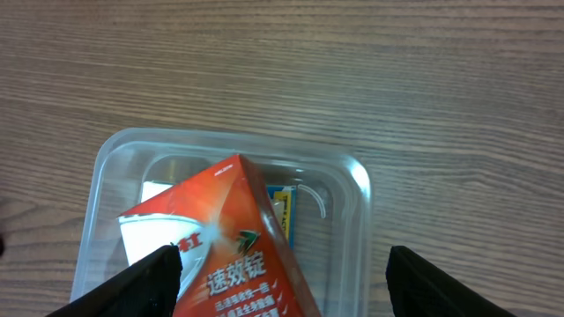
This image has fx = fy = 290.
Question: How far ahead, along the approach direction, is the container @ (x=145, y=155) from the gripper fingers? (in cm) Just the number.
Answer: 14.9

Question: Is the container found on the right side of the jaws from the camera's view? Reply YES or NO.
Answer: NO

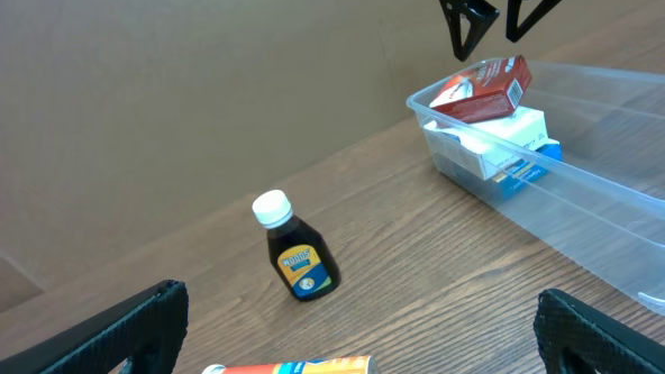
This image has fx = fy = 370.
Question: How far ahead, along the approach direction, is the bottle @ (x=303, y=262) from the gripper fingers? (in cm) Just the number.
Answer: 18.7

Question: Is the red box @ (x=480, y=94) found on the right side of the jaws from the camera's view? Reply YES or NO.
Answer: YES

